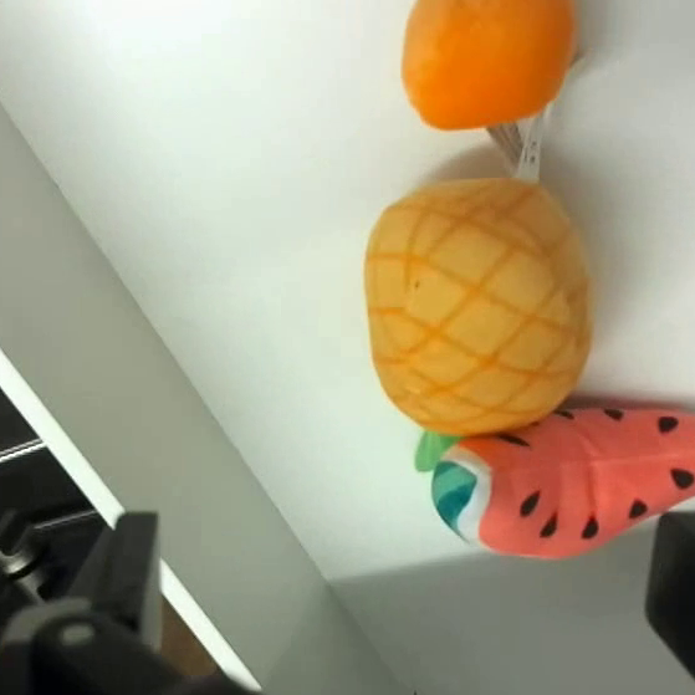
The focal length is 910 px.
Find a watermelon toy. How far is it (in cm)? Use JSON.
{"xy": [607, 483], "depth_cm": 34.8}
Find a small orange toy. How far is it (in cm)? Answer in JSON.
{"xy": [490, 47], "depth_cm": 26.9}
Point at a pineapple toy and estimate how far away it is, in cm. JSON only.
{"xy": [475, 305], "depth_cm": 29.2}
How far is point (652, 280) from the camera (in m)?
0.351
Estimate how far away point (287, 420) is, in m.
0.450
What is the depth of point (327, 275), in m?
0.393
